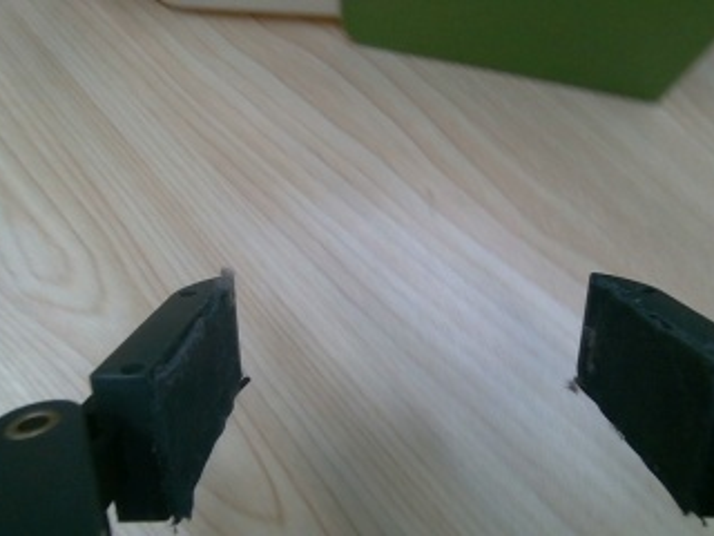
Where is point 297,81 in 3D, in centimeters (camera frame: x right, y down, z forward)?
(-2.2, -7.0, 18.2)

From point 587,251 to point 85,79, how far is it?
0.609ft

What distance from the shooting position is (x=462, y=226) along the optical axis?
0.165 m

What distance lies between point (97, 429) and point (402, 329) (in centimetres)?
9.6

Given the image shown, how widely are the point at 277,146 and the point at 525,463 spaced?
12.8 centimetres

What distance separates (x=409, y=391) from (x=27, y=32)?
0.184m

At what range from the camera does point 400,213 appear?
0.164 meters

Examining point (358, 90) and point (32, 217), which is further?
point (358, 90)

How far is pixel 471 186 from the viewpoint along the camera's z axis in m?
0.172

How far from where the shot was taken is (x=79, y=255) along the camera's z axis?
0.145 meters

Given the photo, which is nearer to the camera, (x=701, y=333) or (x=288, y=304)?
(x=701, y=333)

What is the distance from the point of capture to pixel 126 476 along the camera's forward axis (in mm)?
66

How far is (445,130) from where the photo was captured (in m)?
0.181

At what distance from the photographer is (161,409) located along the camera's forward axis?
6.5 centimetres

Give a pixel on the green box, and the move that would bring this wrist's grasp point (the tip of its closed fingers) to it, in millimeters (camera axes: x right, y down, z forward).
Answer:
(547, 39), offset (57, -88, 58)

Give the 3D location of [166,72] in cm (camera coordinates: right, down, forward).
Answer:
(-6.9, -7.1, 17.6)

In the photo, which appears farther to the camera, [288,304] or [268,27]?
[268,27]

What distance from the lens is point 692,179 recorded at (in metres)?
0.187
